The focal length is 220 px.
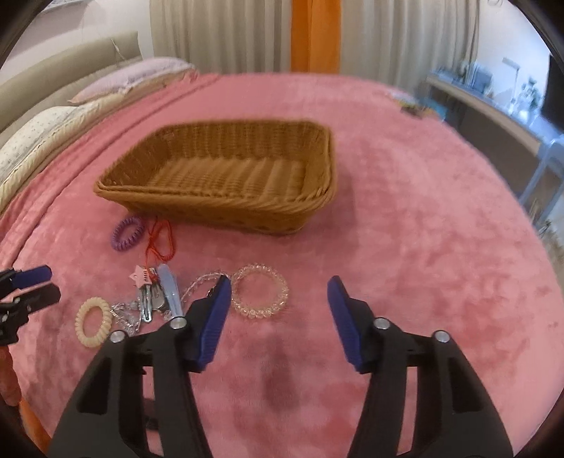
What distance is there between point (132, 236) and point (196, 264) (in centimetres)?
9.7

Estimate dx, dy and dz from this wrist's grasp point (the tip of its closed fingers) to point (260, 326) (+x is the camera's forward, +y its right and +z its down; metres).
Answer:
(0.024, -0.016, 0.038)

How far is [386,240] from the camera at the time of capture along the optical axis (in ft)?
0.68

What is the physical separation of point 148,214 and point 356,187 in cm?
26.6

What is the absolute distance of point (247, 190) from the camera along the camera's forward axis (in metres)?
0.24

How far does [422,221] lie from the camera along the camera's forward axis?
0.22 meters

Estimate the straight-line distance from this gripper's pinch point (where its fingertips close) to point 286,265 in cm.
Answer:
6.2

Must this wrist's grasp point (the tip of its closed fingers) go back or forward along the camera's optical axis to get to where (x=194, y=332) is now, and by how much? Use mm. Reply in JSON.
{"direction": "back", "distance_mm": 57}

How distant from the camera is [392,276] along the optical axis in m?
0.18

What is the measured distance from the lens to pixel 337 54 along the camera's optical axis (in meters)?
1.34

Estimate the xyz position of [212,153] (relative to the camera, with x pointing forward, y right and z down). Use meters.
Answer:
(0.313, -0.107, -0.117)

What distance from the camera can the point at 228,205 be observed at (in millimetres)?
164

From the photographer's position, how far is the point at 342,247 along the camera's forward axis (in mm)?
203

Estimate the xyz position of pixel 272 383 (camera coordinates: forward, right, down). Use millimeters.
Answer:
(122, -6, 107)

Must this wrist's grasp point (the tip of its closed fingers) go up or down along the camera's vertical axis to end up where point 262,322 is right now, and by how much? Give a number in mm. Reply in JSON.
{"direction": "down", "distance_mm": 35}

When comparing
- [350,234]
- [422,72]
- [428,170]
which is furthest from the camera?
[422,72]

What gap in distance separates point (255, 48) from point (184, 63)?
711 mm

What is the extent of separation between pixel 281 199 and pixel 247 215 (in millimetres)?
37

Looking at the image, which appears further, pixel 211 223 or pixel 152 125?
pixel 152 125

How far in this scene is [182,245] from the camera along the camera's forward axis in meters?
0.21

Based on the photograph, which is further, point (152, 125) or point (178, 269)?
point (152, 125)

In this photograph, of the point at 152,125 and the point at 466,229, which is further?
the point at 152,125

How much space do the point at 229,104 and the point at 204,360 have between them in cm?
67.2

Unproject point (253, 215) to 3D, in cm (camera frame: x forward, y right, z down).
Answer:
(18.2, -2.3, -1.1)

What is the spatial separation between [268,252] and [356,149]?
255mm

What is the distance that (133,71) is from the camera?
0.67m

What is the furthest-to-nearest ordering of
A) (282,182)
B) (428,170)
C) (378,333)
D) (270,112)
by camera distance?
(270,112)
(428,170)
(282,182)
(378,333)
